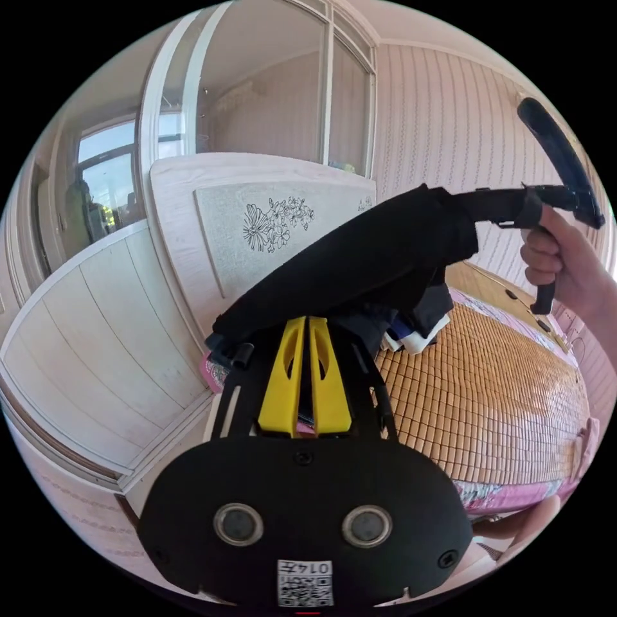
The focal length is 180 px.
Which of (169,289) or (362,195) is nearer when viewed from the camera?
(169,289)

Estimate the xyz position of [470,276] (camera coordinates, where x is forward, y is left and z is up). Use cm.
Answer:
(125.7, -146.0, 35.0)

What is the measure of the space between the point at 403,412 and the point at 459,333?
549 mm

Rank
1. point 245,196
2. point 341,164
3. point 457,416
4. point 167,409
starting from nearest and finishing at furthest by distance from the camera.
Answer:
point 457,416 < point 245,196 < point 167,409 < point 341,164

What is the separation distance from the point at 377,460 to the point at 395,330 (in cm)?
51.6

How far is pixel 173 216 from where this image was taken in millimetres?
381

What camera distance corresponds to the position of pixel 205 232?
47.6cm

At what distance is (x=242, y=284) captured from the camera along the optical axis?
2.174 ft

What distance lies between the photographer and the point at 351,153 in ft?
4.419

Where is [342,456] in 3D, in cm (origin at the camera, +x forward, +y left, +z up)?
(4.6, -1.0, -4.4)

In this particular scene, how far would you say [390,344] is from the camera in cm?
55.2

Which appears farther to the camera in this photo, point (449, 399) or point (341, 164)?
point (341, 164)

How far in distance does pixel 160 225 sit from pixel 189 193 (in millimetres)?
127

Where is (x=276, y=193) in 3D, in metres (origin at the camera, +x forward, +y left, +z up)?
(0.652, 0.146, 0.506)

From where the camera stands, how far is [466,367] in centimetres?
53.7

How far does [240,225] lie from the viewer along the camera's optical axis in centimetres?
57.3

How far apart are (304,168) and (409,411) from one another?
1.111m

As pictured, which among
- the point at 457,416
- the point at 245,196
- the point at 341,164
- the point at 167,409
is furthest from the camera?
the point at 341,164

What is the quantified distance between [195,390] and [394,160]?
9.111 feet

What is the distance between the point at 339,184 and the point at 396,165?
116.5cm

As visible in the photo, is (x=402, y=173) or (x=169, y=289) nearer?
(x=169, y=289)

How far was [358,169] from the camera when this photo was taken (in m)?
1.552

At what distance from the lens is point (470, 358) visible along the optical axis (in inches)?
22.52
